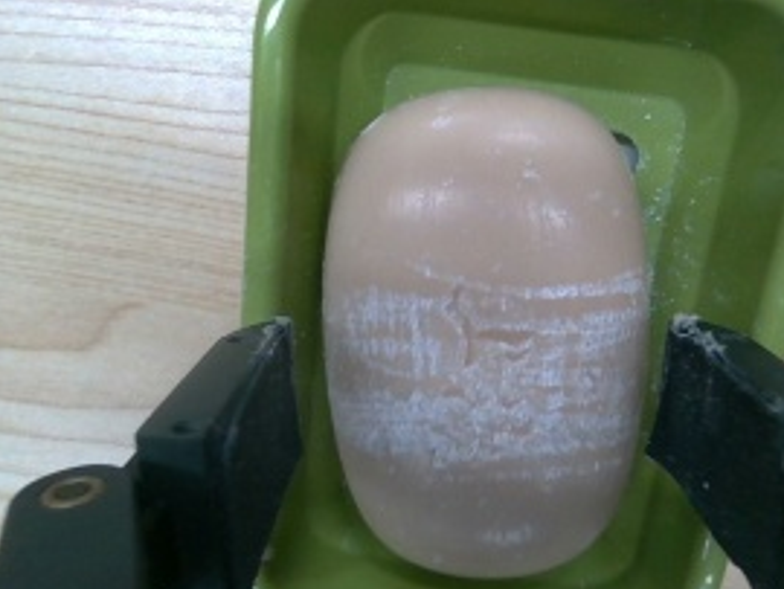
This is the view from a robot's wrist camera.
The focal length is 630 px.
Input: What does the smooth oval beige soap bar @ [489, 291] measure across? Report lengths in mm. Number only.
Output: 42
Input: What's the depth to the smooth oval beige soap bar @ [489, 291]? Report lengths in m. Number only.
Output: 0.077
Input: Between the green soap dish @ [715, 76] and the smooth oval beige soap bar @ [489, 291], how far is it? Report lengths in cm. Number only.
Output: 6.9
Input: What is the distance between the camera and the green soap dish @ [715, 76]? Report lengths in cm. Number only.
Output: 11.2
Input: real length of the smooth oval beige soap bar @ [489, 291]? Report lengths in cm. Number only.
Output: 6.5
